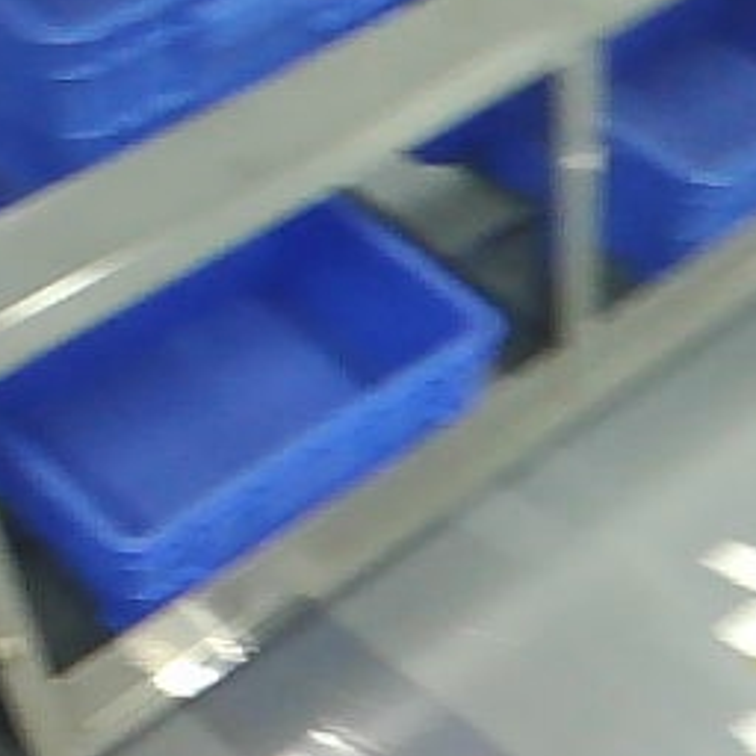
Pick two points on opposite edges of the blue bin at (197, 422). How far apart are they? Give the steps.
True span ≈ 43.8 cm
Edges: (28, 523), (447, 275)
Apparent span = sqrt((447 - 28)^2 + (523 - 275)^2) = 487 px
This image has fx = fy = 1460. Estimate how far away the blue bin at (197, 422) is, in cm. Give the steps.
Distance from the camera = focal length * true span / apparent span = 1460 * 43.8 / 487 = 131.3 cm
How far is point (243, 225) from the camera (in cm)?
108.1
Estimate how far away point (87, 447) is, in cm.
139.0
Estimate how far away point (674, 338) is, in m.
1.61
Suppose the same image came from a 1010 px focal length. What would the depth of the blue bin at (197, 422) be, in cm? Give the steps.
Distance from the camera = focal length * true span / apparent span = 1010 * 43.8 / 487 = 90.8 cm
